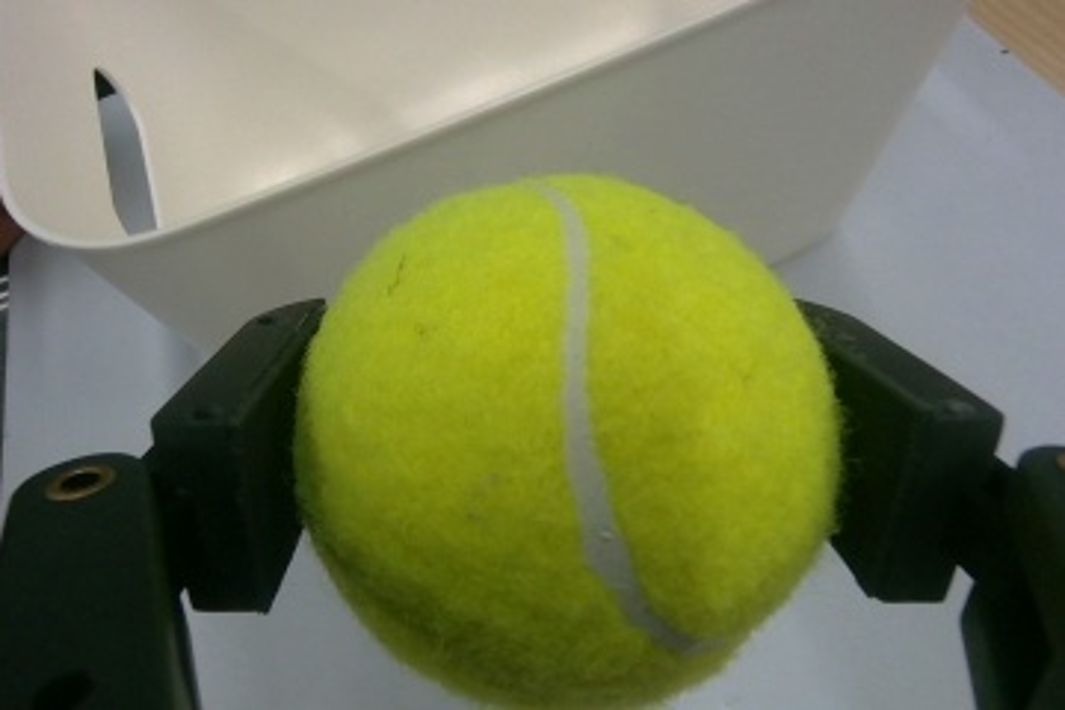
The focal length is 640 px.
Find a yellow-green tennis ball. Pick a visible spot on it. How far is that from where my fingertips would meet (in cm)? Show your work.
Where the fingertips would meet: at (549, 404), depth ≈ 11.2 cm
Yellow-green tennis ball: at (566, 454), depth ≈ 6.4 cm
Ahead = object depth − fingertip depth = 6.4 − 11.2 = -4.8 cm
Right of the fingertips ≈ -0.2 cm
Down from the fingertips ≈ 0.1 cm
Total distance = √(ahead² + right² + down²) = √((-4.8)² + (-0.2)² + 0.1²) = 4.8 cm
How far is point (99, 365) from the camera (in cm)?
29.5
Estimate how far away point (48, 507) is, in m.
0.07
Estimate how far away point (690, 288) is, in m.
0.07
